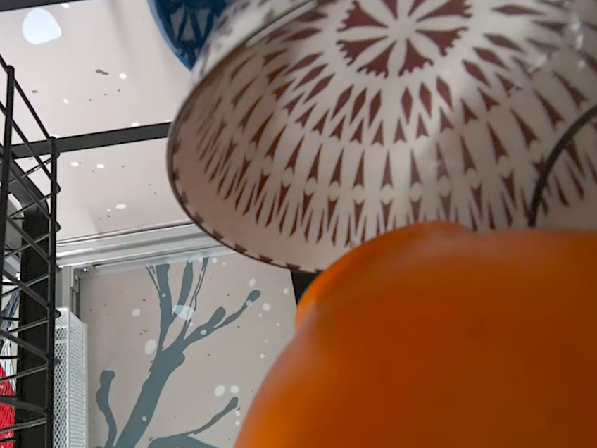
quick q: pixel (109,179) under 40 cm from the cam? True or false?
false

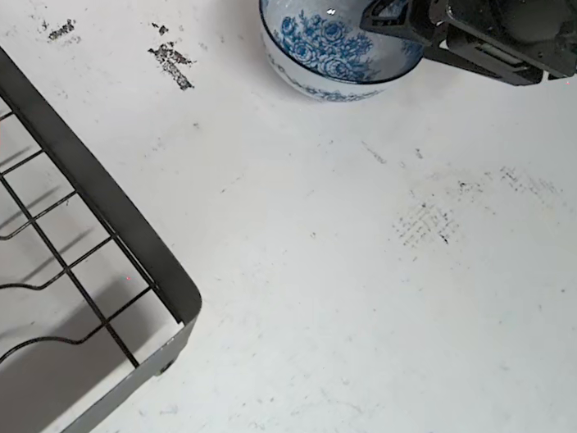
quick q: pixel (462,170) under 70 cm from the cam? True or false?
true

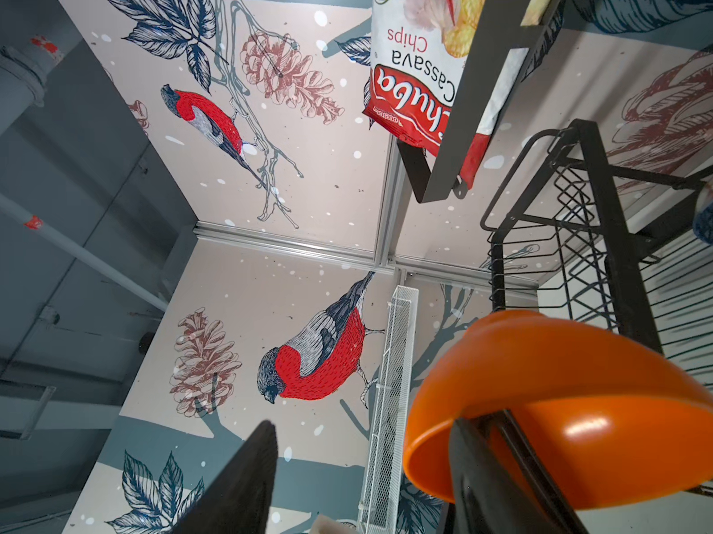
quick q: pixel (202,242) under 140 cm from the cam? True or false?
true

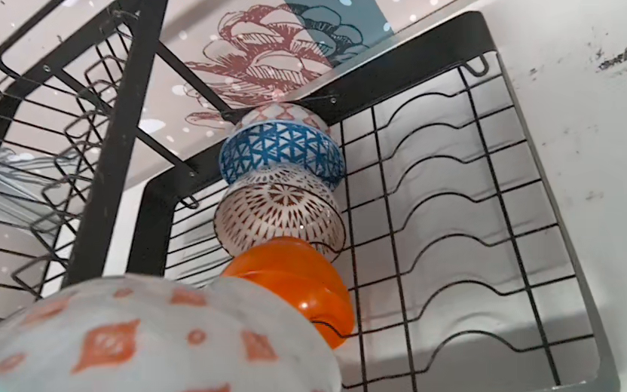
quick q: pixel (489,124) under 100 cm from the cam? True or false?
true

